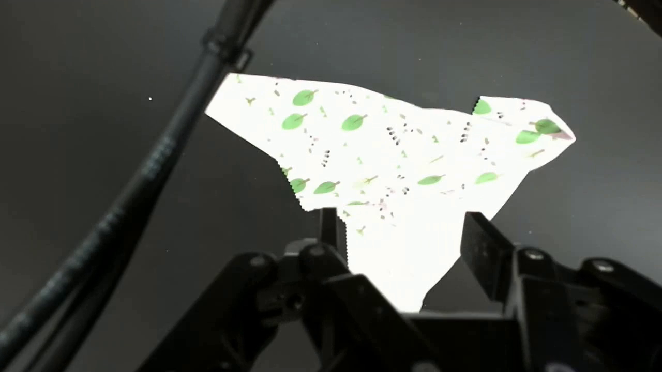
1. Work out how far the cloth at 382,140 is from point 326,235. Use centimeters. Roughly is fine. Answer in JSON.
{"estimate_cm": 20}
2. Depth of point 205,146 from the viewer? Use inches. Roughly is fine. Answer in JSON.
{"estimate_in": 13}
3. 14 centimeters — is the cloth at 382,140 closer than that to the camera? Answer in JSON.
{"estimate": false}
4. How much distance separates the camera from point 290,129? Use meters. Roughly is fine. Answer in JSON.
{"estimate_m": 0.33}
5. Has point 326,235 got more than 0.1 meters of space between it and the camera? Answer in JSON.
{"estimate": true}
